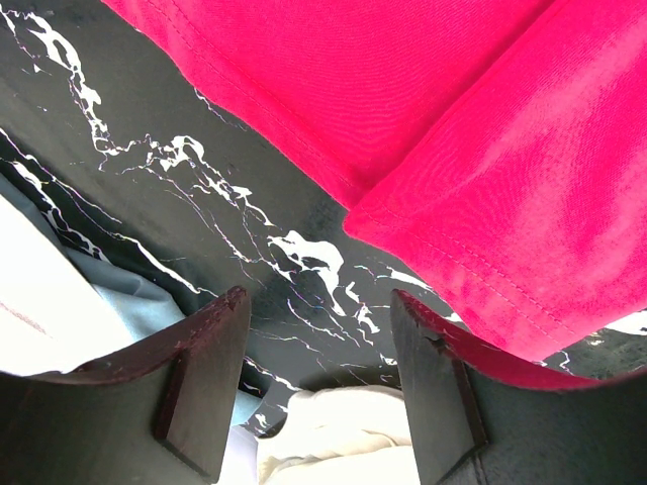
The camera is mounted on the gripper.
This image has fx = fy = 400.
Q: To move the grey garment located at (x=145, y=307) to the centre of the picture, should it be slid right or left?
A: Right.
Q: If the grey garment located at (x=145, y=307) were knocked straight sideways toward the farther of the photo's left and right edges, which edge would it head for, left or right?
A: Right.
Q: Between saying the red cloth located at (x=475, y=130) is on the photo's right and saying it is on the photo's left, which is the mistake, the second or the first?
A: The second.
